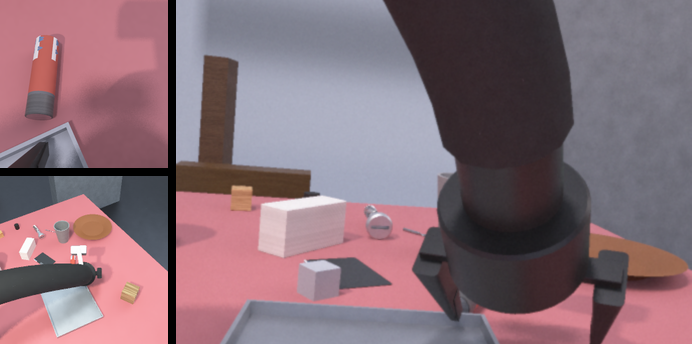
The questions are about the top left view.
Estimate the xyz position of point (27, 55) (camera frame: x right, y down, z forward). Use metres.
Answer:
(-0.053, -0.027, 0.190)

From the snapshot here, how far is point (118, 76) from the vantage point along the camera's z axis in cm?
18.0

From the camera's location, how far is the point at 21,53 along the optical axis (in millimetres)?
191

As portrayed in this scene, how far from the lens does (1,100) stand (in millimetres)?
172

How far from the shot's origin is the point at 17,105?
17.0 cm

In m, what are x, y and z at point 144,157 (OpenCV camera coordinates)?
(0.046, 0.057, 0.151)

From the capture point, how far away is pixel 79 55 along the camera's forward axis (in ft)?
0.622

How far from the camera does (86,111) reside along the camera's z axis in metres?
0.167

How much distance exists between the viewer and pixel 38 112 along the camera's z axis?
14.6 centimetres

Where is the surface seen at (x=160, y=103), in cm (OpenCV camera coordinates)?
(6.6, 1.7, 16.8)

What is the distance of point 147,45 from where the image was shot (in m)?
0.194

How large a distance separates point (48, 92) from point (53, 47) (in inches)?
1.65

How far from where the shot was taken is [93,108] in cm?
16.8
